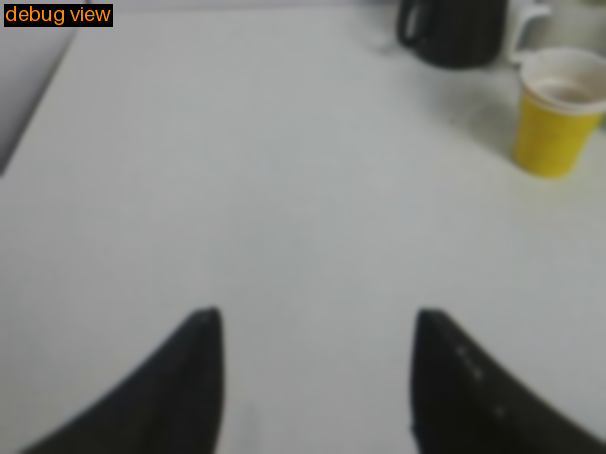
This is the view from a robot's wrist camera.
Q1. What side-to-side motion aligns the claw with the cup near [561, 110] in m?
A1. right 0.182 m

